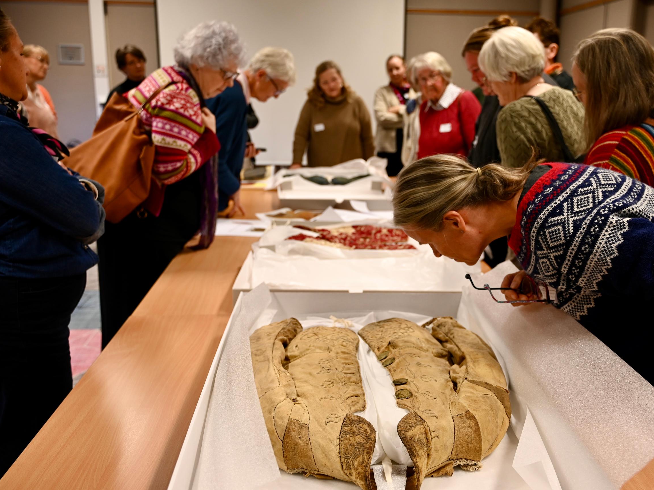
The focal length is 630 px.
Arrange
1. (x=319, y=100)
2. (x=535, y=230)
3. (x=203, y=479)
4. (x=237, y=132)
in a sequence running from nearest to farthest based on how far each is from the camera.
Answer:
(x=203, y=479)
(x=535, y=230)
(x=237, y=132)
(x=319, y=100)

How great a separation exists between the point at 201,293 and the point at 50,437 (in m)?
0.81

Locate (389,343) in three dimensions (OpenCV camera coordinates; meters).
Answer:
(0.14, 0.21, 1.36)

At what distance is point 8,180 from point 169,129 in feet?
2.26

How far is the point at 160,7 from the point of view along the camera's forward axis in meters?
6.75

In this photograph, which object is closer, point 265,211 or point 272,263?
point 272,263

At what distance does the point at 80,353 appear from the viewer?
3.24 metres

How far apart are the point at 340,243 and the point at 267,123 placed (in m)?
5.05

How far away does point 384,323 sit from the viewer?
4.85ft

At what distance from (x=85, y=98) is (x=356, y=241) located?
5.94 m

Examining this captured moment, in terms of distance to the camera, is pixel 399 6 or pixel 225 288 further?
pixel 399 6

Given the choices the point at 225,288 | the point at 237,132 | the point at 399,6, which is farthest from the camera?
the point at 399,6

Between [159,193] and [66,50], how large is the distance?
586cm

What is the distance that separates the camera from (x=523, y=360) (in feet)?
3.88

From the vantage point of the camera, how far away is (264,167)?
4.28 metres

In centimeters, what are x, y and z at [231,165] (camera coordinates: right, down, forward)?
(-40, -34, 271)

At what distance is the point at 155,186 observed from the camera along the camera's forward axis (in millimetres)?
2112

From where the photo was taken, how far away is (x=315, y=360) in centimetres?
125

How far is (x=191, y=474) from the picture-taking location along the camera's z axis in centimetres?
91

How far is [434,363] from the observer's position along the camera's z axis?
1.25 meters

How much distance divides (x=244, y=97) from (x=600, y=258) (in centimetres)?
188

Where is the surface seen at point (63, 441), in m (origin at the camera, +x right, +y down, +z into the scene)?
(-0.46, 0.35, 1.13)

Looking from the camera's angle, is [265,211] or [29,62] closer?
[265,211]
